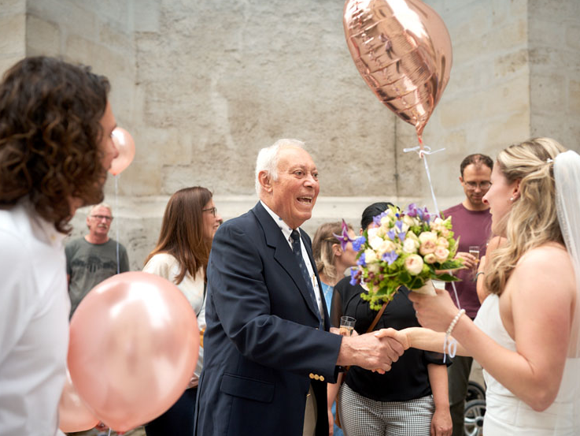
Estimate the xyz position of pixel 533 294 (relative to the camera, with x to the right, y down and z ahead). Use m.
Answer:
(0.87, 0.27, 1.93)

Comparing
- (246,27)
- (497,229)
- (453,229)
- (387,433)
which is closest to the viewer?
(497,229)

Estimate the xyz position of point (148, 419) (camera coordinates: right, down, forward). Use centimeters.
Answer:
(-44, 62, 169)

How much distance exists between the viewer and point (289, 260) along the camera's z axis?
254 cm

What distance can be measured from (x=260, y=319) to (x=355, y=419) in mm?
1178

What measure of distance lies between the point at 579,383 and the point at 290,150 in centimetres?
164

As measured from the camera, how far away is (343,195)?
6.45 metres

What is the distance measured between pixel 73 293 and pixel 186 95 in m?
2.60

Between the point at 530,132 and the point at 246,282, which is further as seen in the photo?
the point at 530,132

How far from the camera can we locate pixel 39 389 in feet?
4.19

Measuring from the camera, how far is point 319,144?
21.2ft

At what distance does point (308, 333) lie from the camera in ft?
7.48

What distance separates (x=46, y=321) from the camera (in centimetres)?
129

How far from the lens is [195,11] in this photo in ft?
21.0

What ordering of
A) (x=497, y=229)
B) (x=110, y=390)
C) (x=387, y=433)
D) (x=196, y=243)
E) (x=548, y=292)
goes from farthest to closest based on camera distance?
(x=196, y=243)
(x=387, y=433)
(x=497, y=229)
(x=548, y=292)
(x=110, y=390)

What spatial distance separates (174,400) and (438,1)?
5.69 m

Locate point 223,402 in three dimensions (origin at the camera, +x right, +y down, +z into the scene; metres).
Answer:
(-0.28, 0.79, 2.32)

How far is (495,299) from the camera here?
2.33m

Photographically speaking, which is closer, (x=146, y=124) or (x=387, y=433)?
(x=387, y=433)

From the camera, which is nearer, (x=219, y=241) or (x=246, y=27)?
(x=219, y=241)

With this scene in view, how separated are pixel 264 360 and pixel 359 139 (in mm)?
4587

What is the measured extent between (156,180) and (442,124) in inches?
134

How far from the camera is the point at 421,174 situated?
6470 mm
